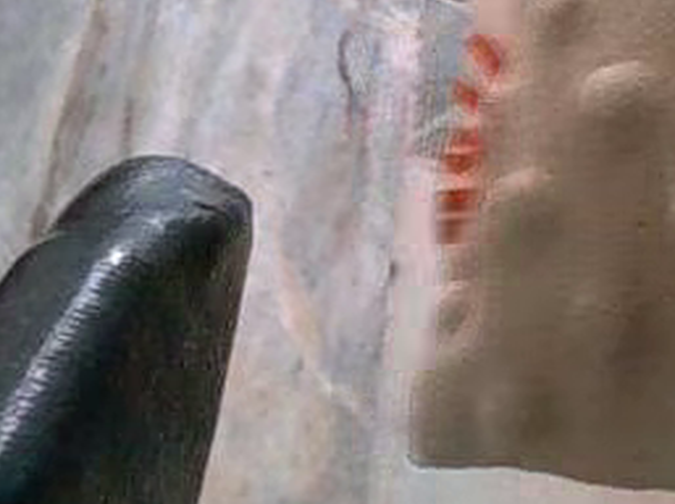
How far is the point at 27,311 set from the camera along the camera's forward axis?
7.4 centimetres

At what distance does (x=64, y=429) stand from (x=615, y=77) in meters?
0.066

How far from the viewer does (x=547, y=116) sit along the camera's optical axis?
0.388 ft

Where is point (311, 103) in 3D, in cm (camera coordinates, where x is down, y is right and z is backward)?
(-10.3, -1.6, -75.3)

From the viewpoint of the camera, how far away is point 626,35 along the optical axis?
109mm

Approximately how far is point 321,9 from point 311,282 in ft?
0.721

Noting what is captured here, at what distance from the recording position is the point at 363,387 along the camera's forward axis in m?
0.631

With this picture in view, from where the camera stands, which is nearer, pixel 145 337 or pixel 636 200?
pixel 145 337

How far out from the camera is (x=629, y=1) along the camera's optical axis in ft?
0.359

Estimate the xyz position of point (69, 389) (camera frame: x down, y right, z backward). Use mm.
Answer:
(8, -16, -69)

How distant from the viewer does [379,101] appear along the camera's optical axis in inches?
28.43

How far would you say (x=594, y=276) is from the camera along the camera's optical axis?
113mm

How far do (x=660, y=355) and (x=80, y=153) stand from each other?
2.591 ft

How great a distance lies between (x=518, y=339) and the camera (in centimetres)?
12.2

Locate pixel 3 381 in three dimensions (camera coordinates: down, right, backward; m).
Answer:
(0.007, -0.019, -0.067)

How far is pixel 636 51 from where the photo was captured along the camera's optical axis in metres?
0.107

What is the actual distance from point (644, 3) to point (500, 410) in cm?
4.9

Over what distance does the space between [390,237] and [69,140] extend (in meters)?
0.320

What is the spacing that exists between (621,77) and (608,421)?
1.46 inches

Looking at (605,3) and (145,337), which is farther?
(605,3)
